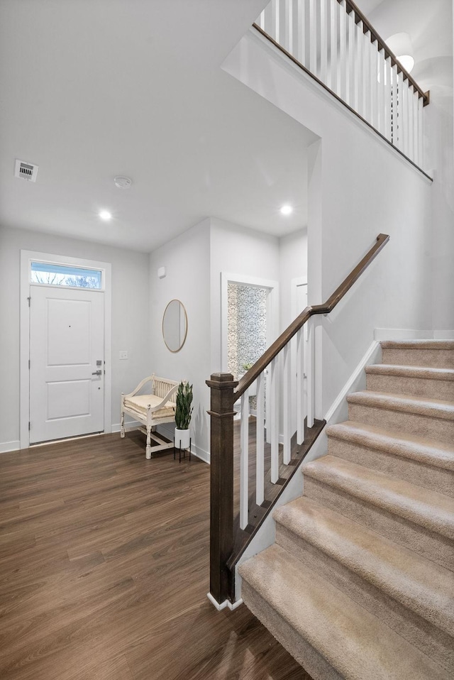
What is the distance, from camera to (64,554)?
201 centimetres

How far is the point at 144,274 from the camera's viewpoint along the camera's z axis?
501 centimetres

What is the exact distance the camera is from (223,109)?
6.42 feet

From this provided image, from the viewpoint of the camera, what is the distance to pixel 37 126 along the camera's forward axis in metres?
2.08

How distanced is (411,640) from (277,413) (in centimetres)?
105

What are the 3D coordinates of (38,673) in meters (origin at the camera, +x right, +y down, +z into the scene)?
(-0.78, 1.38, 1.28)

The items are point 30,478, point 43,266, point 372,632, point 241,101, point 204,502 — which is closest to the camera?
point 372,632

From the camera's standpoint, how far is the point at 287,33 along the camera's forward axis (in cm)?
195

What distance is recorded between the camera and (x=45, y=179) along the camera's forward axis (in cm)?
277

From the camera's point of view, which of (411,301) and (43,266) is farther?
(43,266)

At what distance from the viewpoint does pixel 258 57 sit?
69.8 inches

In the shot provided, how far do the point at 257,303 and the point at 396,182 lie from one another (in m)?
3.15

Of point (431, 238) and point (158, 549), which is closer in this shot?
point (158, 549)

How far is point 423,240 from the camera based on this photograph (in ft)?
10.5

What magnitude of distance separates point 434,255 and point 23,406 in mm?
5148

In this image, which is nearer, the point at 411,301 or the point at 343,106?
the point at 343,106

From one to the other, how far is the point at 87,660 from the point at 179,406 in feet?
7.68

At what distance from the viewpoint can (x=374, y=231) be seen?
2.57 m

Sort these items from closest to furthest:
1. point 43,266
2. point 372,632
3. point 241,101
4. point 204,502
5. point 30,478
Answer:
1. point 372,632
2. point 241,101
3. point 204,502
4. point 30,478
5. point 43,266

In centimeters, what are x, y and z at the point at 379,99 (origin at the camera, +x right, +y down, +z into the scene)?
(130, -205, 266)

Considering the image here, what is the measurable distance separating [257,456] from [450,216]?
324 centimetres

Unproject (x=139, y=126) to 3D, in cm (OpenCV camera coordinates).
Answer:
(-60, -145, 212)

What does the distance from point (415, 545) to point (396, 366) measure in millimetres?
1255
